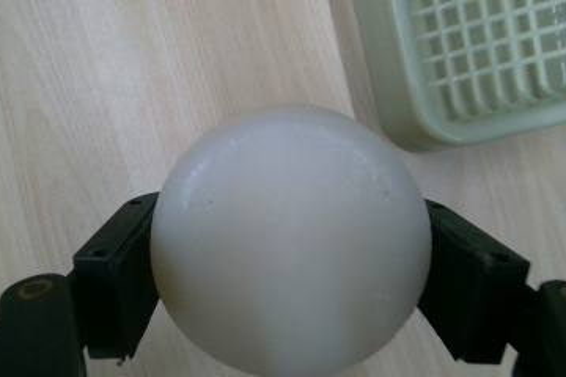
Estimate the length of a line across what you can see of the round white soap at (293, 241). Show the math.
Physical span ≈ 6.0 cm
Opposite edges: (151, 241), (430, 241)
Span in the image = 430 − 151 = 279 px
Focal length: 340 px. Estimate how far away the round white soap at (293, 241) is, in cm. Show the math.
Depth = focal length × physical span / span in the image = 340 × 6.0 / 279 = 7.3 cm
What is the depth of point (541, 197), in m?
0.16
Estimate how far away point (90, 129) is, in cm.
16.4
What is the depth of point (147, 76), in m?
0.16
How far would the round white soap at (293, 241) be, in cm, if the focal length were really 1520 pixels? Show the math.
Depth = focal length × physical span / span in the image = 1520 × 6.0 / 279 = 32.7 cm
